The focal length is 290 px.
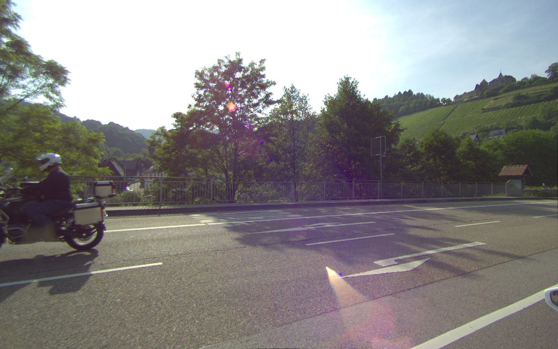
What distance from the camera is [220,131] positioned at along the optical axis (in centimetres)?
2016

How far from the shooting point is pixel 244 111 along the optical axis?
2010 cm

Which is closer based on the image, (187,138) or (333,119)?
(187,138)

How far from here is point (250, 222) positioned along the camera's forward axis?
346 inches

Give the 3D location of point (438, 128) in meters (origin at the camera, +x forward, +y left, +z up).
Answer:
(52.34, -28.70, 8.52)

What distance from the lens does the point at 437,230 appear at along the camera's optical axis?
8.15m

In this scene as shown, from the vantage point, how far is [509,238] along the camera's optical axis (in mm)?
7235

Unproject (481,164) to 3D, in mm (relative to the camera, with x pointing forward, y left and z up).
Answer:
(54287, -37954, 2280)

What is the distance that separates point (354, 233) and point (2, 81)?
18587 millimetres

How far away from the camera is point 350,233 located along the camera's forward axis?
294 inches

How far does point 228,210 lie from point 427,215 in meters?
7.99

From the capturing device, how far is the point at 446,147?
4785 centimetres

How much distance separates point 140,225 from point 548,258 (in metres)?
8.04

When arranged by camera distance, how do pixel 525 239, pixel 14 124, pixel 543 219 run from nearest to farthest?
pixel 525 239, pixel 543 219, pixel 14 124

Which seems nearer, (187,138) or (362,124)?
(187,138)

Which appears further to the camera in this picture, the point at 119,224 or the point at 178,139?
the point at 178,139

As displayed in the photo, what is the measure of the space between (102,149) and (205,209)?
735cm

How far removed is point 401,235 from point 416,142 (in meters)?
48.5

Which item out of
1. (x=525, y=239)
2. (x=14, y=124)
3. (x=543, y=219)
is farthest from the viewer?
(x=14, y=124)

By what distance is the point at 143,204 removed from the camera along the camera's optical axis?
19.2 ft

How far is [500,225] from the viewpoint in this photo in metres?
9.32

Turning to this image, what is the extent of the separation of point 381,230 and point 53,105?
1838cm

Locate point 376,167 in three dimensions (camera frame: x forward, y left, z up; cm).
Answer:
(2428, -809, 78)
